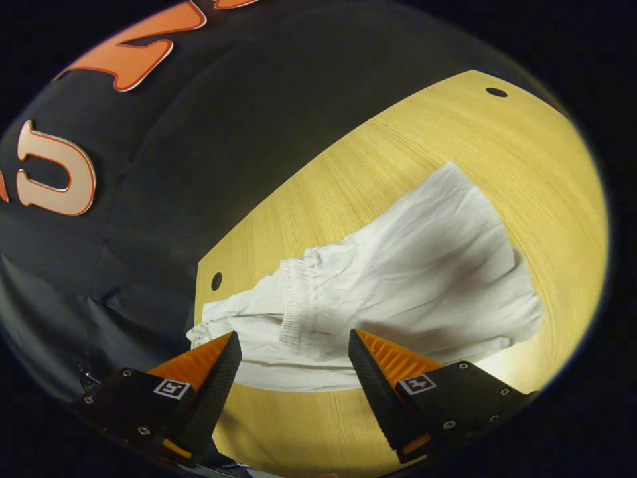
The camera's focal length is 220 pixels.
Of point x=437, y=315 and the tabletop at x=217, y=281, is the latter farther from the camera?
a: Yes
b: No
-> a
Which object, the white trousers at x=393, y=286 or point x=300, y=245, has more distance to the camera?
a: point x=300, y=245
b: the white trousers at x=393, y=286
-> a
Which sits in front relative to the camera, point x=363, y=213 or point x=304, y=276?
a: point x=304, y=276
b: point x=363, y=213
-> a
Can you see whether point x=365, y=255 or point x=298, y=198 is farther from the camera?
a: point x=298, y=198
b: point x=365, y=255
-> a
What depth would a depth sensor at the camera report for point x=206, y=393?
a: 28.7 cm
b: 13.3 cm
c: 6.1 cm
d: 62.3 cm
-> c
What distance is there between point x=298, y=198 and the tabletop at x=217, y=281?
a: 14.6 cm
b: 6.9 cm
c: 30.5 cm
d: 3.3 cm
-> c
